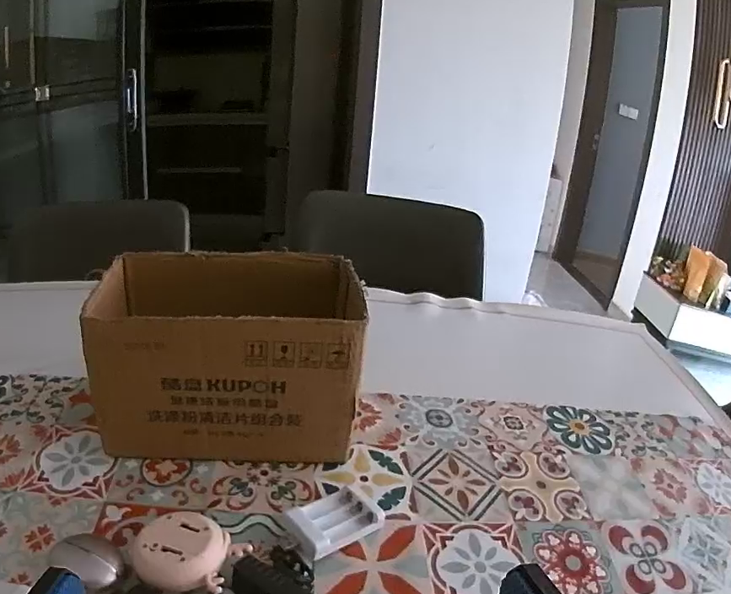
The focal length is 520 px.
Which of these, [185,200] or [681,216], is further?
[185,200]

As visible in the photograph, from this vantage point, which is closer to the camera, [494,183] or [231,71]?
[494,183]

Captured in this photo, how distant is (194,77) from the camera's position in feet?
10.47

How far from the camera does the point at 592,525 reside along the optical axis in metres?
0.43

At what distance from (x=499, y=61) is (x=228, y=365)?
1451 mm

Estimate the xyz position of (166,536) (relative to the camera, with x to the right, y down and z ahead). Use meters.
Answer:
(-0.140, 0.165, 0.318)

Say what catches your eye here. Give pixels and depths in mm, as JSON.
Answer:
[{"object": "runner", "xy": [537, 485], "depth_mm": 470}, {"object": "open box", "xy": [225, 359], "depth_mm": 391}]

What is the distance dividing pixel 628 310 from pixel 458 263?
88.87 inches

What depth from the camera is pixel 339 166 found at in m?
1.70

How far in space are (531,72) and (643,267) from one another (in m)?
1.65

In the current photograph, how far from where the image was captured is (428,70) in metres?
1.47

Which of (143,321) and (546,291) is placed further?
(546,291)

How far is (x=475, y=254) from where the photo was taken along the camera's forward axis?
100.9cm

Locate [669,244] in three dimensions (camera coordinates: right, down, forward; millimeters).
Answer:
(1707, -393, 2574)

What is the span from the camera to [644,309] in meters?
2.59

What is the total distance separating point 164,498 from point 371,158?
133.5 centimetres

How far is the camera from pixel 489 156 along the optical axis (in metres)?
1.60

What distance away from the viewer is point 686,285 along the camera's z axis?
2.38m
